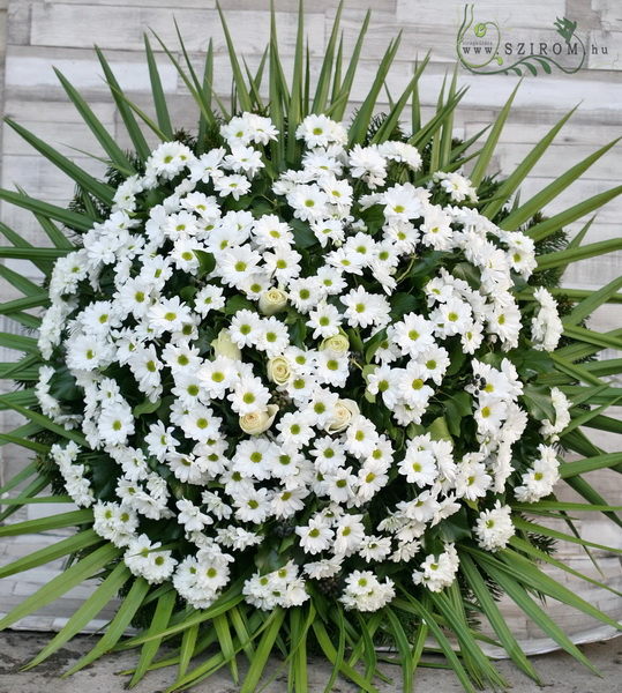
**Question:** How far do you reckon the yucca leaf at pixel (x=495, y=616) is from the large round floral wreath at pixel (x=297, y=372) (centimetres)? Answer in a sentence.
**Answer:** Going straight from the yucca leaf at pixel (x=495, y=616) to the large round floral wreath at pixel (x=297, y=372) covers 42 centimetres.

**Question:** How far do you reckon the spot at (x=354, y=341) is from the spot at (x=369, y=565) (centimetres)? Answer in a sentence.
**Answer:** Going straight from the spot at (x=354, y=341) to the spot at (x=369, y=565) covers 29 centimetres.

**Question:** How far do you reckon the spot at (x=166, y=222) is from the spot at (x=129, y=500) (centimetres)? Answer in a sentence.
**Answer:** Going straight from the spot at (x=166, y=222) to the spot at (x=129, y=500) covers 36 centimetres.

